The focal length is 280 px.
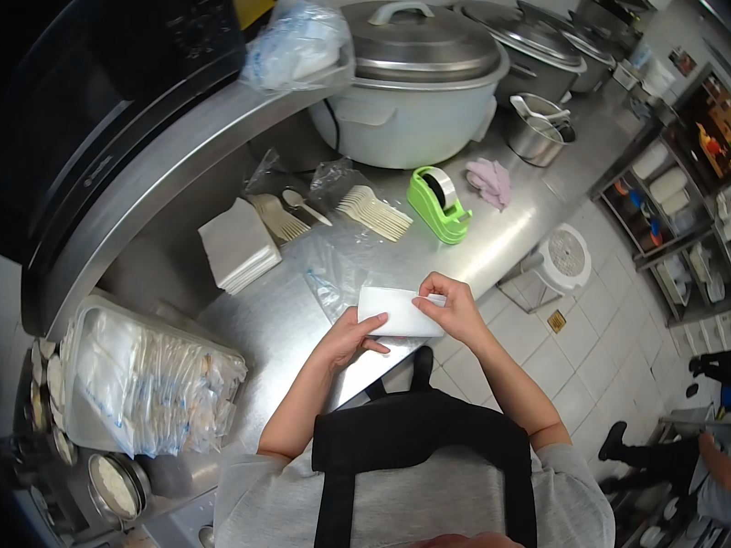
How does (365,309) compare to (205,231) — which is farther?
(205,231)

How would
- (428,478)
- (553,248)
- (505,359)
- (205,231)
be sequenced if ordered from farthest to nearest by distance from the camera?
(553,248) > (205,231) > (505,359) > (428,478)

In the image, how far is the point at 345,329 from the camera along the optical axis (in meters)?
0.386

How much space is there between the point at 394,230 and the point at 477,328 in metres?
0.280

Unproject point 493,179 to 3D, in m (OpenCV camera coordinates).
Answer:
(0.281, -0.216, 0.559)

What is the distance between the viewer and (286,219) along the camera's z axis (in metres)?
0.571

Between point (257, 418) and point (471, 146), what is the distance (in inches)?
31.30

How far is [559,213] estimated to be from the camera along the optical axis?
1415 mm

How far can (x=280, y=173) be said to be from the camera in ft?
1.965

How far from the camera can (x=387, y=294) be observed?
15.62 inches

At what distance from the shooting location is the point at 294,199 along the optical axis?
58.4 centimetres

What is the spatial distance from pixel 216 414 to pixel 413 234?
0.512 m

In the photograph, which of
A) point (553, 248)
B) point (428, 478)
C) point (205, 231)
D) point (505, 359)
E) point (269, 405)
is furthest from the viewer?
point (553, 248)

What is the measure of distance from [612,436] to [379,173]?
1.938 meters

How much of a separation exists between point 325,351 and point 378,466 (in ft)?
0.628

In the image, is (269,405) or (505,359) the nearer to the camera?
(505,359)

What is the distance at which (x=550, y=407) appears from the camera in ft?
1.006

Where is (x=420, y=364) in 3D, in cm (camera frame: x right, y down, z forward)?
(24.1, 40.3, 119.7)

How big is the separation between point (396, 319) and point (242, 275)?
31.3cm

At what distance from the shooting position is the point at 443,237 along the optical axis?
0.557m

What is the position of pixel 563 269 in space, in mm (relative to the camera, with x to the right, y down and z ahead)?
(787, -28, 925)

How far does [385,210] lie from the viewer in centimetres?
56.6

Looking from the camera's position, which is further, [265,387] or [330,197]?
[330,197]
